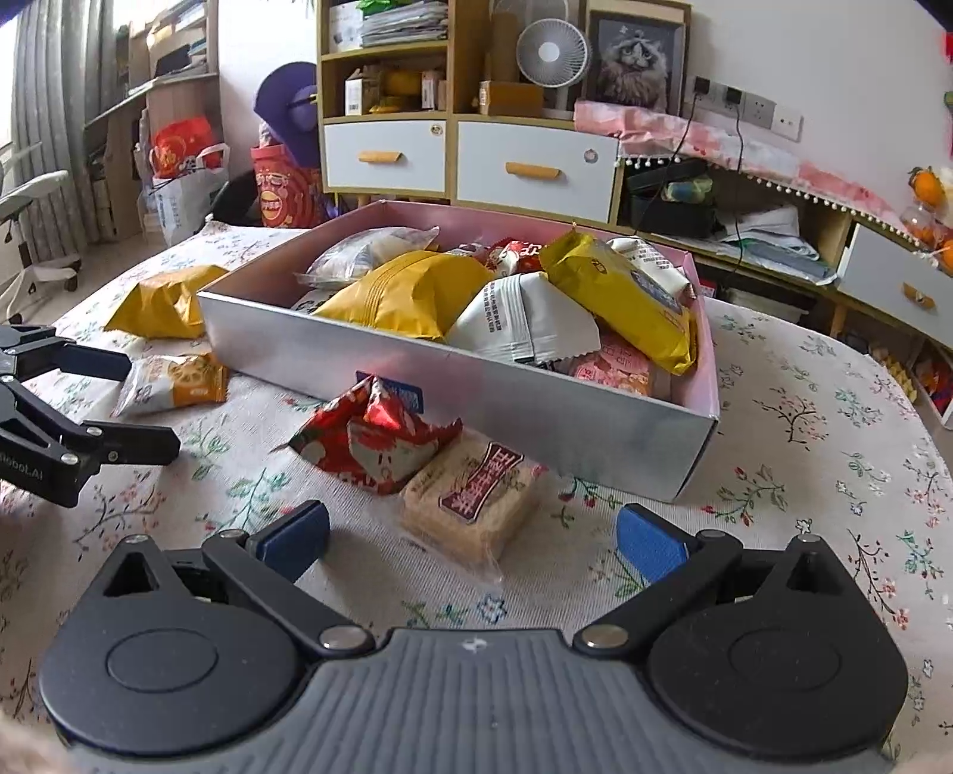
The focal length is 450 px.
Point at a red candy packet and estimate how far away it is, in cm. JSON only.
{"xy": [365, 439], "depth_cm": 14.4}
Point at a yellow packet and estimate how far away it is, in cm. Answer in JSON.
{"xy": [581, 264], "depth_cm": 18.5}
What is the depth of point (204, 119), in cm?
117.9
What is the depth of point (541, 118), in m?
0.83
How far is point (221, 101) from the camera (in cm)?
128.5
